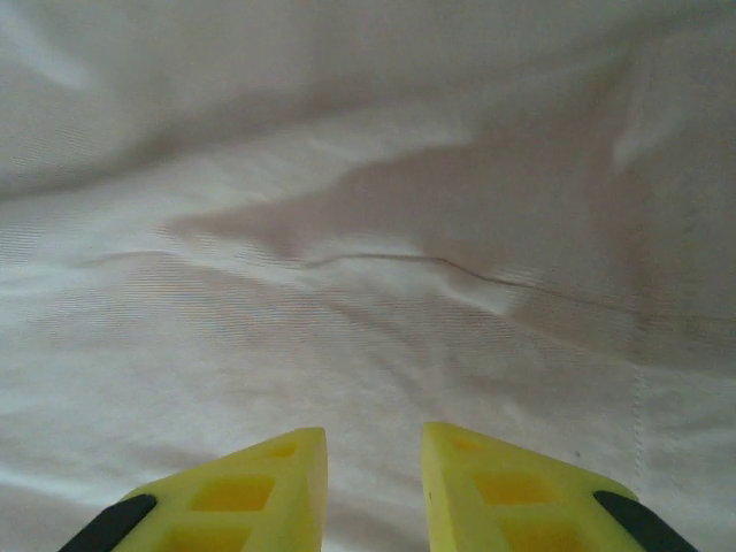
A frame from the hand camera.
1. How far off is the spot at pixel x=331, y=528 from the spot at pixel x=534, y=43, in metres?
About 0.136 metres
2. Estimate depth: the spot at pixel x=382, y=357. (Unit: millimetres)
About 109 millimetres
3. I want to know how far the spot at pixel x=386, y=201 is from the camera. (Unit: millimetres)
About 96 millimetres
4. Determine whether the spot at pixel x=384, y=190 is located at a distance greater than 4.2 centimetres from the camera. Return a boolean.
True
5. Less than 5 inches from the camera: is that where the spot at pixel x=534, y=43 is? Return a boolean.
True
